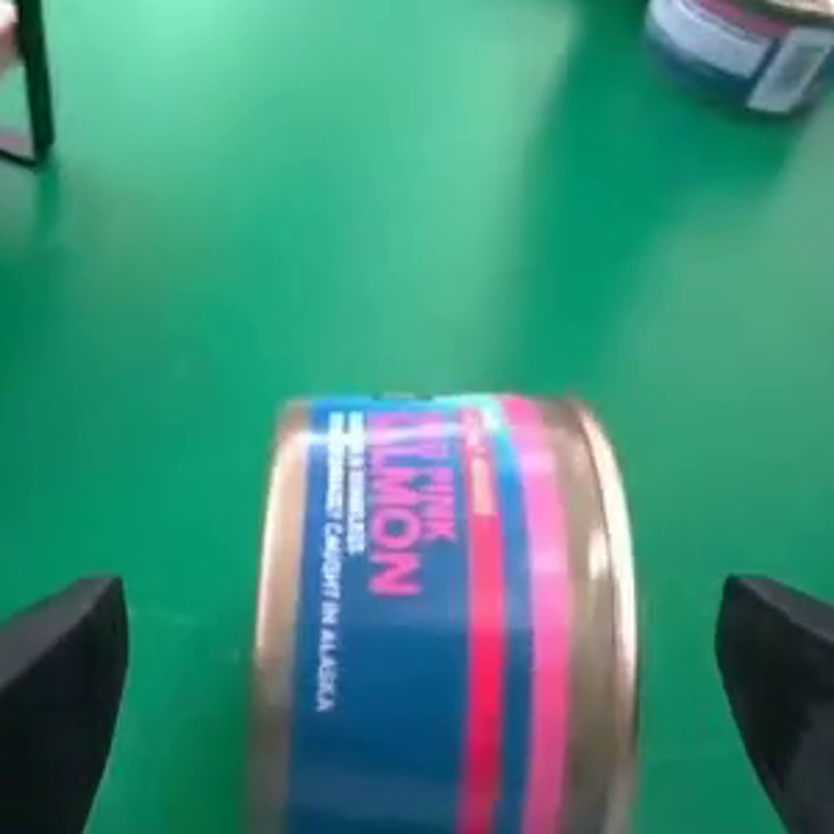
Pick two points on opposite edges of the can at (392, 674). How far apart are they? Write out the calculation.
True size ≈ 4.4 cm
Edges: (251, 674), (638, 674)
Apparent size = 638 - 251 = 387 px
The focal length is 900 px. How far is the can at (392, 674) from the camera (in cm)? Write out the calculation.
Distance = focal length × true size / apparent size = 900 × 4.4 / 387 = 10.2 cm
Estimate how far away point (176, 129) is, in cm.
28.5
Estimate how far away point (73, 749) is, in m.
0.089
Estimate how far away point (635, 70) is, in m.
0.353
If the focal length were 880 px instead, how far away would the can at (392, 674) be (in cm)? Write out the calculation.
Distance = focal length × true size / apparent size = 880 × 4.4 / 387 = 10.0 cm
